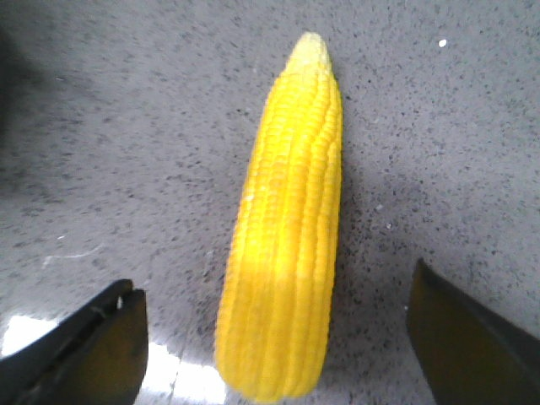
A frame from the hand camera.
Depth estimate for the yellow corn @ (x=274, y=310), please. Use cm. about 17.3 cm
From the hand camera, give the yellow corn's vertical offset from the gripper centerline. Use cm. down 3.6 cm
